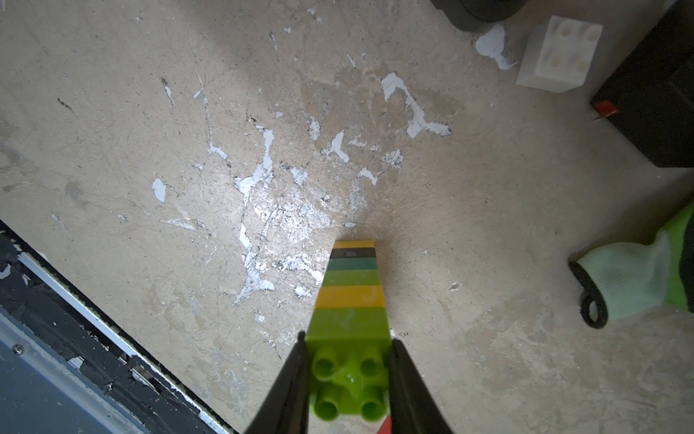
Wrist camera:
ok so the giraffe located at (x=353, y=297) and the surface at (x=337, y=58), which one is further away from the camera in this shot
the surface at (x=337, y=58)
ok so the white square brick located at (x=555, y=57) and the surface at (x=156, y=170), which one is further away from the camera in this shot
the surface at (x=156, y=170)
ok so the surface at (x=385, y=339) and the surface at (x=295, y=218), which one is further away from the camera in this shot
the surface at (x=295, y=218)
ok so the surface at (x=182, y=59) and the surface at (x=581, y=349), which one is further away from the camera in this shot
the surface at (x=581, y=349)
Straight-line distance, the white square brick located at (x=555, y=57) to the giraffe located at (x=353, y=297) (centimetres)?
18.0 cm
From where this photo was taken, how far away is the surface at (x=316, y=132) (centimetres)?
18.6 cm
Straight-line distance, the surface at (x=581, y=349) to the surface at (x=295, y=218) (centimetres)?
26.5 cm
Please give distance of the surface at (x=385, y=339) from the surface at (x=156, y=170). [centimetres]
21.5 cm
